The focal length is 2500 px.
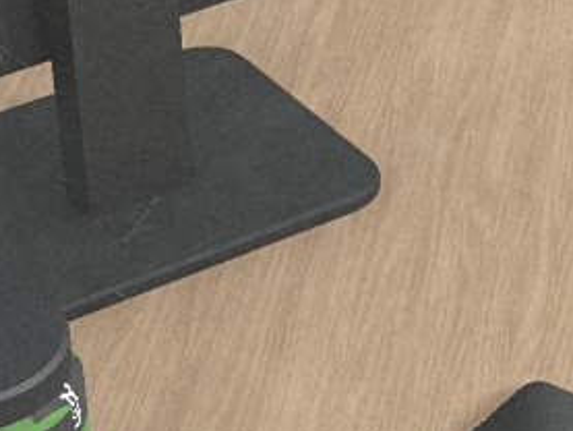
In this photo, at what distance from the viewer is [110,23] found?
1120 mm

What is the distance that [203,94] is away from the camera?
1.257 meters

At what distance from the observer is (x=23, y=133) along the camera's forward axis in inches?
48.55

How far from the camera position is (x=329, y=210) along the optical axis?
116.9 cm

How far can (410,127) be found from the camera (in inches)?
48.86

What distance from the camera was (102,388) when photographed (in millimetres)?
1075
